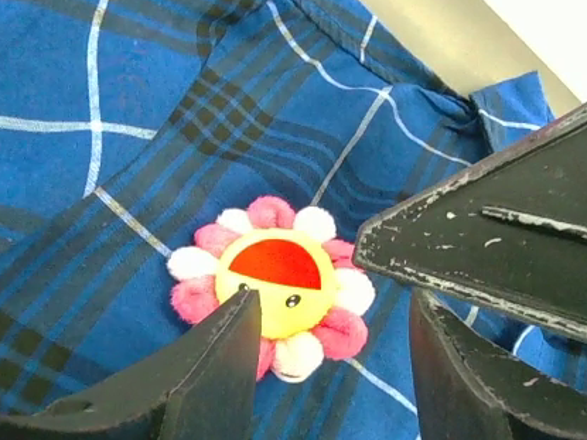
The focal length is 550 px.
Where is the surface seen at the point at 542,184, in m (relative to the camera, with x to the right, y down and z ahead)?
(0.062, -0.009, 0.134)

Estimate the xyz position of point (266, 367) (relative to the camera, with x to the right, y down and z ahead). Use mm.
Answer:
(-8, 47, 175)

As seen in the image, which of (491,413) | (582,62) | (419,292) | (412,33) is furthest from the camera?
(582,62)

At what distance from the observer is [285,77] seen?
251 millimetres

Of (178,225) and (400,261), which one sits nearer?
(400,261)

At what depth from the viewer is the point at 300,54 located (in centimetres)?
26.4

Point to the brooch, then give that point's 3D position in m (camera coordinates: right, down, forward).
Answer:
(272,287), at (-0.007, 0.022, 0.182)

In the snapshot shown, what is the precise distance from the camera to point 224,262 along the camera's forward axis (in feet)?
0.606

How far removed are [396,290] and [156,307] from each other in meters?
0.101

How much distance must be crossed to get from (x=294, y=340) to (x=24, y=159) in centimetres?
9.9

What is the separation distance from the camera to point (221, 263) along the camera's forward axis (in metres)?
0.185

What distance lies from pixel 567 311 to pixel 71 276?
0.466 ft

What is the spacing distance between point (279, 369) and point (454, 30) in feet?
0.844

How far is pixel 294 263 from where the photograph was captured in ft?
0.613

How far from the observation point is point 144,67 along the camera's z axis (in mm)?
201

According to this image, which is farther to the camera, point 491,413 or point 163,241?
point 163,241

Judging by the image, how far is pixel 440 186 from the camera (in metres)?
0.143

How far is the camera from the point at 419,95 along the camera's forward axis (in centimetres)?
28.2
